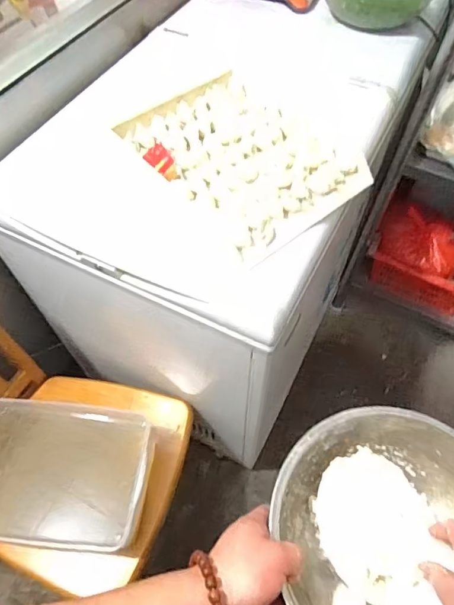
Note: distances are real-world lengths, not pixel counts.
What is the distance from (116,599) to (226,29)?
1087mm

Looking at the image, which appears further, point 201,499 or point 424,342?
point 424,342

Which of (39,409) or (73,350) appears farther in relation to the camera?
(73,350)

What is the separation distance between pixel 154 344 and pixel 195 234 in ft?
1.761

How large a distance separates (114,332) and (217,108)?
624 mm

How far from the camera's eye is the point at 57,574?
85.1 centimetres

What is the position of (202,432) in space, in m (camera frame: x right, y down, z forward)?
(-0.070, 0.368, 1.235)

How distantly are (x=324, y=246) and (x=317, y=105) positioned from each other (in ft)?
0.949

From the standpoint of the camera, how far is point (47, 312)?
1075mm

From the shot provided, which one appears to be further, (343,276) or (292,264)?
(343,276)

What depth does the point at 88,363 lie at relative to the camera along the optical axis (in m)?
1.191

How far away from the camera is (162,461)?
0.967 meters

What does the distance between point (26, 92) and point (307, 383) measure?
1317 mm

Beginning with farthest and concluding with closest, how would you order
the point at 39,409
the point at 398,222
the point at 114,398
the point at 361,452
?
the point at 398,222 > the point at 114,398 > the point at 39,409 > the point at 361,452

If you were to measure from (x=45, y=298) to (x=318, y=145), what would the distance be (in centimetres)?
71.9

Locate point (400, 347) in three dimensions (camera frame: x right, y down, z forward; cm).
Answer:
(65.3, 17.1, 164.4)

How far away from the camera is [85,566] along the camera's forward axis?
86.1cm

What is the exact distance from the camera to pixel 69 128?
792 mm

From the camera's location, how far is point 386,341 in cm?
164.7

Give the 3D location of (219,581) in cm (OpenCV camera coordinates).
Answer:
(-0.6, 23.5, 36.8)

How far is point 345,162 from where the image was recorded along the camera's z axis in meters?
0.742

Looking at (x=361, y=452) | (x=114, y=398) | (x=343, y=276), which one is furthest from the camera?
(x=343, y=276)

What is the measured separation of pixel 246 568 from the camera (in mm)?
378
